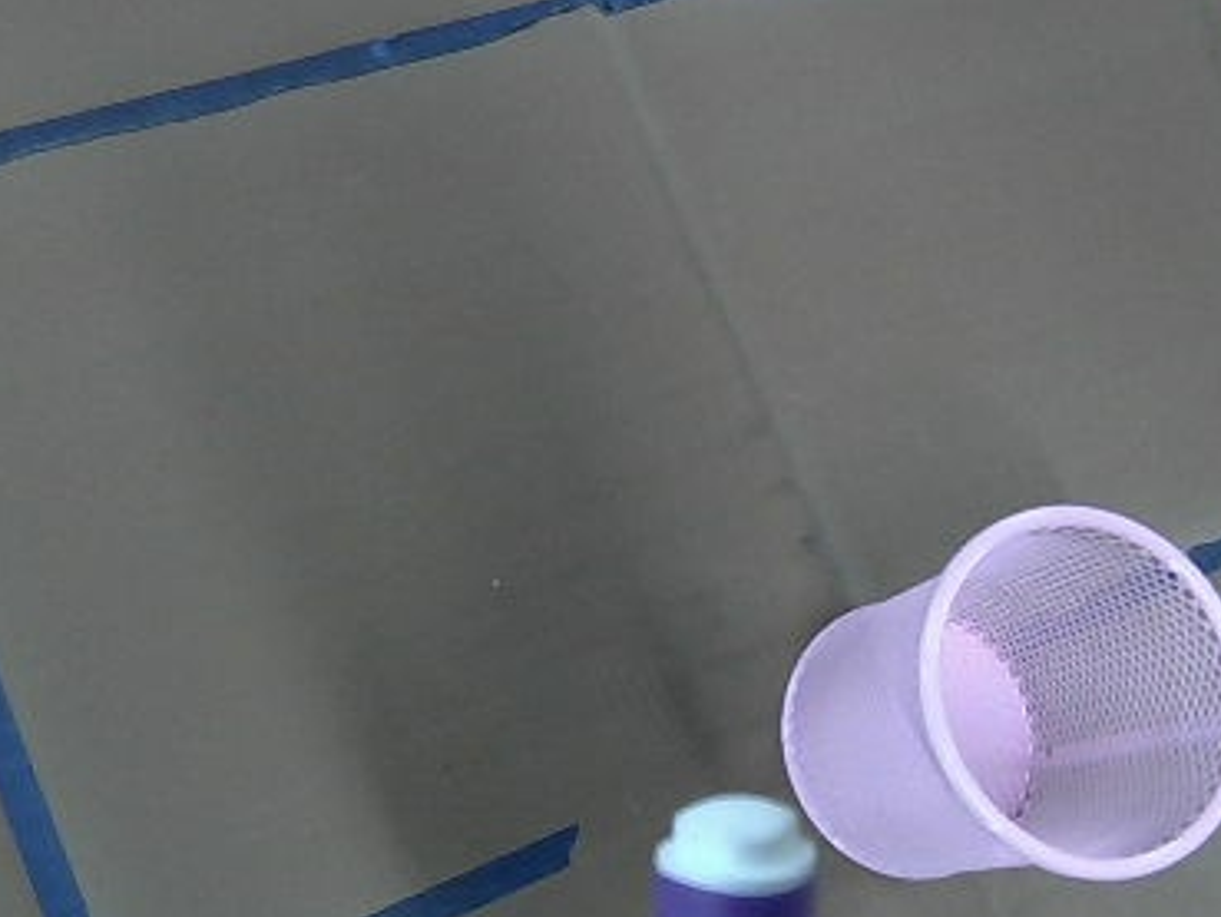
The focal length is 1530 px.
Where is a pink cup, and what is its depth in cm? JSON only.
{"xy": [1043, 710], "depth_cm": 46.0}
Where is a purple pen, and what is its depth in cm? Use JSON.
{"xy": [736, 859], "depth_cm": 14.4}
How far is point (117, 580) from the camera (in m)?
0.41
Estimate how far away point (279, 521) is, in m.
0.42
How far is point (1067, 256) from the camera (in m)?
0.52
